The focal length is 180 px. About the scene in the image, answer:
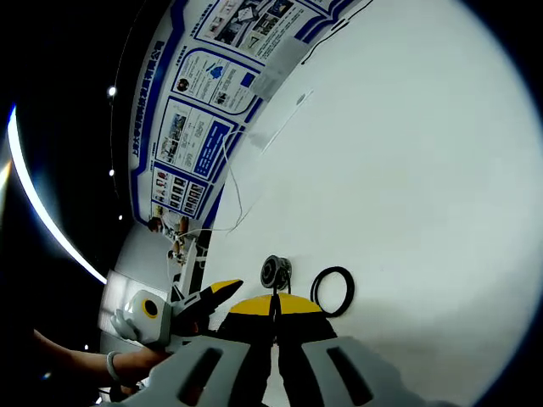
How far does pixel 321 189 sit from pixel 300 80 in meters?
0.544

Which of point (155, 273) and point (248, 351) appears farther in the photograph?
point (155, 273)

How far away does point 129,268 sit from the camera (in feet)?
10.392

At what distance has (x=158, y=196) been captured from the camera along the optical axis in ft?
10.047

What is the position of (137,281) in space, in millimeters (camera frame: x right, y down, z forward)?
(-3312, 1711, 3128)

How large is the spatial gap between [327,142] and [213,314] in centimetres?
47.8

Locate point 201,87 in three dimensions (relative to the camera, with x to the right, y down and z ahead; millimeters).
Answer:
(-879, -1467, 1659)

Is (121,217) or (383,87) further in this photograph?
(121,217)

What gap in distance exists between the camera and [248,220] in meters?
0.421

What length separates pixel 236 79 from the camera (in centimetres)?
163.7

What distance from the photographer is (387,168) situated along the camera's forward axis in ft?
0.438

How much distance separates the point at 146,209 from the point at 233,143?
8.956ft

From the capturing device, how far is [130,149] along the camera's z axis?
2.205m

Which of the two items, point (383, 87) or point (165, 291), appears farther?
point (165, 291)

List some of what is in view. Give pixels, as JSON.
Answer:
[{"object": "rubber ring", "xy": [331, 292]}]

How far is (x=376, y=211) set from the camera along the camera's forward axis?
132mm

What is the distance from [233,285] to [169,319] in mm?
116

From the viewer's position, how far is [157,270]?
3.489m
